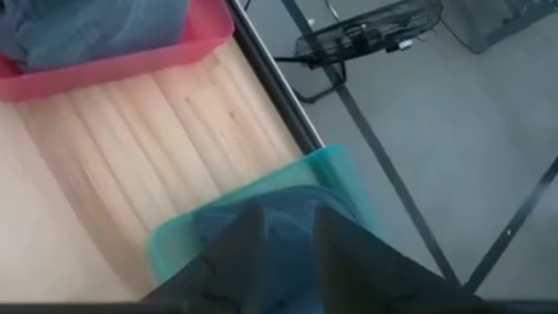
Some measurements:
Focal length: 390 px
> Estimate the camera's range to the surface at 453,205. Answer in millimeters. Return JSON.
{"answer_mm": 1999}
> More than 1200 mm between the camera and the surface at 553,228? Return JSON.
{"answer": true}
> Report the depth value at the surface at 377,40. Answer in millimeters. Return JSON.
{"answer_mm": 1351}
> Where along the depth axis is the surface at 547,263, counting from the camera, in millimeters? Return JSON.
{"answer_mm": 2274}
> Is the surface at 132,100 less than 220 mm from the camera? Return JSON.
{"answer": false}
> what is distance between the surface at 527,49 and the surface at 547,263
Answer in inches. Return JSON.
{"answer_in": 59.4}
